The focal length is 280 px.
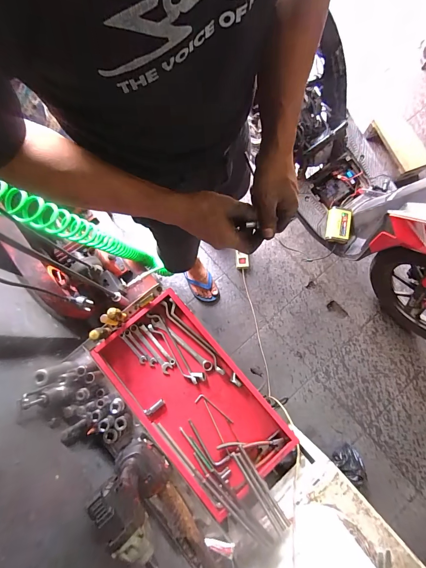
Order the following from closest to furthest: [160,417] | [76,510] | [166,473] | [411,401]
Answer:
1. [76,510]
2. [166,473]
3. [160,417]
4. [411,401]

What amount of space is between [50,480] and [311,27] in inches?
29.56

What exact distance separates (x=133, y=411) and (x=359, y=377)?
1.005 m

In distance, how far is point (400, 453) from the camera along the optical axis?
1159 mm

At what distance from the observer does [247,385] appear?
695 millimetres

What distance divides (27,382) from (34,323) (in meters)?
0.154

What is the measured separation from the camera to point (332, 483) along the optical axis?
0.766 meters

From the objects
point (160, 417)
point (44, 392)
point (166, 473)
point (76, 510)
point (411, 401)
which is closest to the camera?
point (76, 510)

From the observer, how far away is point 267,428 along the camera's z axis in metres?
0.700

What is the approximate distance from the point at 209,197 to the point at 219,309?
3.016 ft

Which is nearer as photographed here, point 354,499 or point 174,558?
point 174,558

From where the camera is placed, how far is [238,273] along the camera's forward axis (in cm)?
131.3

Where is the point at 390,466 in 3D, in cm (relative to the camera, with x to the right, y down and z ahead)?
(72.0, 73.7, 115.1)

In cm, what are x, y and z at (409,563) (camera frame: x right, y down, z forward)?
(50.5, 71.8, 72.9)

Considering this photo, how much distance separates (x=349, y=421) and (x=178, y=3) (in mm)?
1394

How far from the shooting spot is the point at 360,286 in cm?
131.4

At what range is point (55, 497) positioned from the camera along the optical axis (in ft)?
1.481

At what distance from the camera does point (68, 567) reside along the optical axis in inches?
15.20

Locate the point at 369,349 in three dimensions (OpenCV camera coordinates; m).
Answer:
(0.694, 0.291, 1.263)

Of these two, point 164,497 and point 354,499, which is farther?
point 354,499

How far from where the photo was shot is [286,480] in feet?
2.128

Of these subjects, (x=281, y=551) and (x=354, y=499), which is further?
(x=354, y=499)

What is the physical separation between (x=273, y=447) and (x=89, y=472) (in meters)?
0.411
